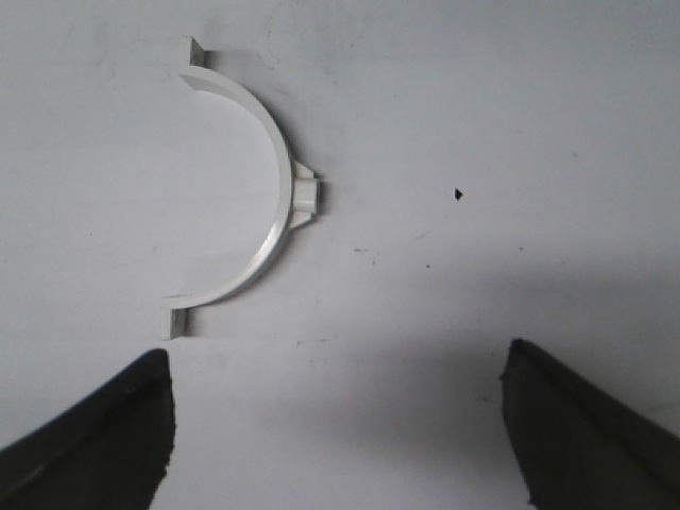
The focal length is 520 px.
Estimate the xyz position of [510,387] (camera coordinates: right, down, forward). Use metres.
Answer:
(0.037, 0.031, 0.113)

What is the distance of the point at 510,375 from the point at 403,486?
17.5 cm

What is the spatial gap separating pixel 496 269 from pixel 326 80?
0.133 meters

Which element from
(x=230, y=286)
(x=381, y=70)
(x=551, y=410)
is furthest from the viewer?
(x=381, y=70)

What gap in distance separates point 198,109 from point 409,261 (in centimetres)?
14.0

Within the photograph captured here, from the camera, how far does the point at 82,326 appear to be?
0.918ft

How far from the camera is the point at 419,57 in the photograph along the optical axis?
27.8cm

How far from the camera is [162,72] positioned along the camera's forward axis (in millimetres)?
288

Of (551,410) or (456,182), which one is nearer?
(551,410)

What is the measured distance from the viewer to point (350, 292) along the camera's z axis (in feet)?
0.888

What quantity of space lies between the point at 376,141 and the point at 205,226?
10.1 cm

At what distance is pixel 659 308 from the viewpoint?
0.259 m

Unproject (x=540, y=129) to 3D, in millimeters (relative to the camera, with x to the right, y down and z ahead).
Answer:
(105, -58, 270)

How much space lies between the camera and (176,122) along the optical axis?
285 millimetres

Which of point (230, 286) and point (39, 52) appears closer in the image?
point (230, 286)

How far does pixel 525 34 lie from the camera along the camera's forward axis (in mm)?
274

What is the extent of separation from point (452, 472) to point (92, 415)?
0.217 meters

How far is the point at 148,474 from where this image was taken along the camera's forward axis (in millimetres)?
99

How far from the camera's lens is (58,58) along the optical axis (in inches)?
11.54

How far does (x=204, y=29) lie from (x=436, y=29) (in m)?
0.125

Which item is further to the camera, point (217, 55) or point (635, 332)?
point (217, 55)

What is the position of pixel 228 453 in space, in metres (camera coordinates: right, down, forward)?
(-0.055, 0.107, 0.269)

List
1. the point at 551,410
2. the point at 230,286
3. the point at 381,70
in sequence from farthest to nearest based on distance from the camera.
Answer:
1. the point at 381,70
2. the point at 230,286
3. the point at 551,410
